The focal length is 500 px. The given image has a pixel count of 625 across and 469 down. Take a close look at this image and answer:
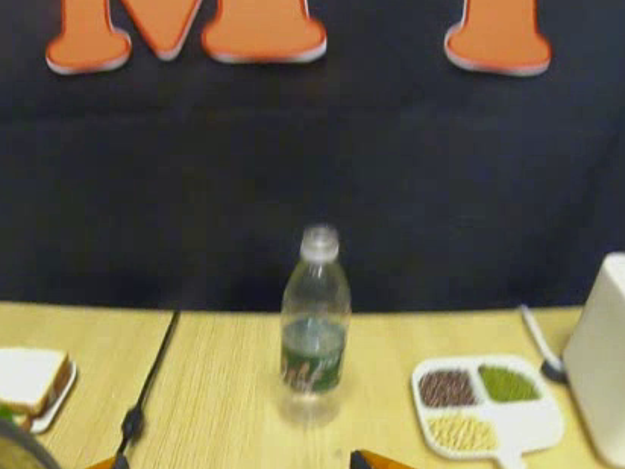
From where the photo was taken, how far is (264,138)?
0.515 meters

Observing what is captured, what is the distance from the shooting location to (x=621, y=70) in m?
0.474

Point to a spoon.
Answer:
(549, 360)

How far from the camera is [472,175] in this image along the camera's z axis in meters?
0.551

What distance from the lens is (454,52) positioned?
45.7 centimetres

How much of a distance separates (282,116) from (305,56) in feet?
0.255

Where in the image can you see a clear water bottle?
(316,330)

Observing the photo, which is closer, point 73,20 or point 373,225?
point 73,20

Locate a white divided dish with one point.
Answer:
(486, 407)

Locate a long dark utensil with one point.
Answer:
(152, 377)

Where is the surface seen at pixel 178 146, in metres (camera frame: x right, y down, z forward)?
(-0.145, -0.111, 0.511)

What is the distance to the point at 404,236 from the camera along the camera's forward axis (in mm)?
599

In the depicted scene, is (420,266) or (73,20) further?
(420,266)

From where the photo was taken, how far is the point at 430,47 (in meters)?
0.460

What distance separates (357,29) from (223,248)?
338 millimetres

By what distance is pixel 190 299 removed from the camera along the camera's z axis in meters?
0.656

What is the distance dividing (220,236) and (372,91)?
10.58 inches

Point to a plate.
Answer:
[55, 404]

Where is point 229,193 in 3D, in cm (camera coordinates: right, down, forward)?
(-9.5, -5.4, 55.4)

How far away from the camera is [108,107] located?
47.4cm

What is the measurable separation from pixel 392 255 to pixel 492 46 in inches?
12.42
